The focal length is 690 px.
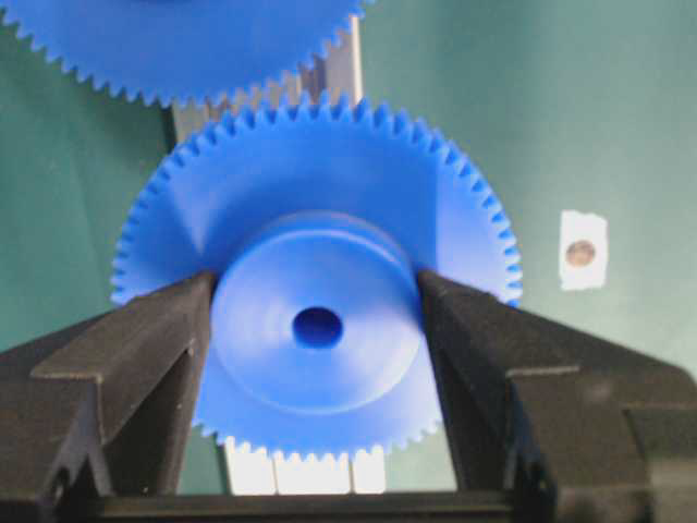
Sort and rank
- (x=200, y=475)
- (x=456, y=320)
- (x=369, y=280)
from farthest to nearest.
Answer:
1. (x=200, y=475)
2. (x=369, y=280)
3. (x=456, y=320)

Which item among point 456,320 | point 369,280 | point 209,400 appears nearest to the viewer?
point 456,320

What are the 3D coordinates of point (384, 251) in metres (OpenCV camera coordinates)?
(0.011, -0.001, 0.157)

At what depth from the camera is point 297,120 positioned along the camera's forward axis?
0.513 feet

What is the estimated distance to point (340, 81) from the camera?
0.743ft

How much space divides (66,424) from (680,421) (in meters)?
0.078

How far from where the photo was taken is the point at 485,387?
0.361ft

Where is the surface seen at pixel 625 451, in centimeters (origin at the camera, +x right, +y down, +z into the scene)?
(3.4, 2.2, 8.0)

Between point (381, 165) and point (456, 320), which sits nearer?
point (456, 320)

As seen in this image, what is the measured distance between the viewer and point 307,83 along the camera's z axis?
0.744 feet

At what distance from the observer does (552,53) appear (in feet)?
0.794

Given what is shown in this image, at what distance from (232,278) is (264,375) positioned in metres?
0.027

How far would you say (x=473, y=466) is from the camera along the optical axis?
129mm

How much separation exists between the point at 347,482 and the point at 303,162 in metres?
0.181

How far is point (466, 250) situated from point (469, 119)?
0.318 ft

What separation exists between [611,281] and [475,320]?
0.175 m

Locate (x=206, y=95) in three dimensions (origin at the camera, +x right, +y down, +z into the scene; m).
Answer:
(-0.037, -0.046, 0.198)

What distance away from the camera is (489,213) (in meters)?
0.165

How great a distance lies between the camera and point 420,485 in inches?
12.48

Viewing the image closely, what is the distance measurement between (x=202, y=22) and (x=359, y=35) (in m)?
0.068

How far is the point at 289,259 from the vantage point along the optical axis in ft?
0.515

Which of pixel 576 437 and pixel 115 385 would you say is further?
pixel 115 385

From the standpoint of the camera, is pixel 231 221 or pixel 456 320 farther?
pixel 231 221
